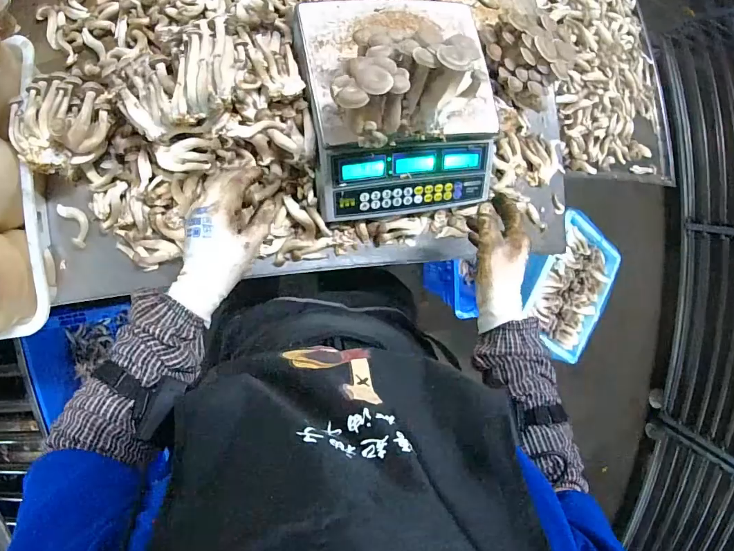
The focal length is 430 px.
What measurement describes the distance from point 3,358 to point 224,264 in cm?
102.5

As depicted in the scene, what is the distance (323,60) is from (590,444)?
2.597 metres

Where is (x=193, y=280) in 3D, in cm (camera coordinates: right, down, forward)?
(-18.0, 0.3, 41.5)

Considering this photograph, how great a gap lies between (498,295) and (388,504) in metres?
0.315

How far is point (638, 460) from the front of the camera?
1.839 m

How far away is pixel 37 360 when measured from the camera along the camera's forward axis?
0.905 metres

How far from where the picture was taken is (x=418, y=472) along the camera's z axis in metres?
0.235

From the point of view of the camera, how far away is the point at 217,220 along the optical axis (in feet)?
1.331

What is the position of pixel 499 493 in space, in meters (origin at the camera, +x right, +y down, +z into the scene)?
(0.088, 0.132, 0.232)

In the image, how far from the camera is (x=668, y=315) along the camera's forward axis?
1736mm

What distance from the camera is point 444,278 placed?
4.595ft

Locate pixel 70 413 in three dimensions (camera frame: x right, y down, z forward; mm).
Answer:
(-281, 127, 316)

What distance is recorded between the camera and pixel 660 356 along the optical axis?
1790 mm

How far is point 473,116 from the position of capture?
544 mm

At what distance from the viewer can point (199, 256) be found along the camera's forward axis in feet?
1.353
